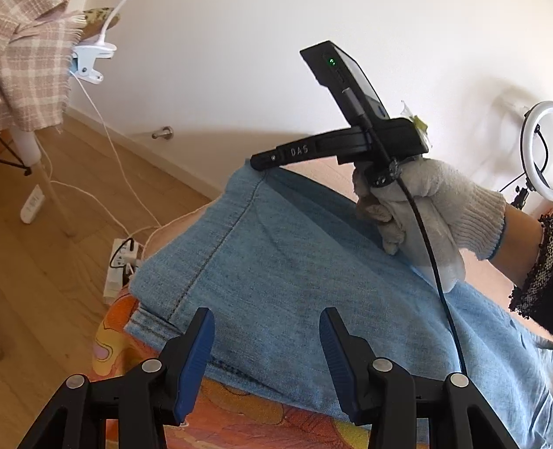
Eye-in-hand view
the spot at (109, 315) camera range (cm): 13.3
the spot at (301, 222) camera range (cm): 23.2
the spot at (116, 206) camera range (cm): 67.7
the spot at (290, 59) camera range (cm): 62.7
the spot at (221, 65) camera range (cm): 69.2
the spot at (98, 124) camera range (cm): 96.9
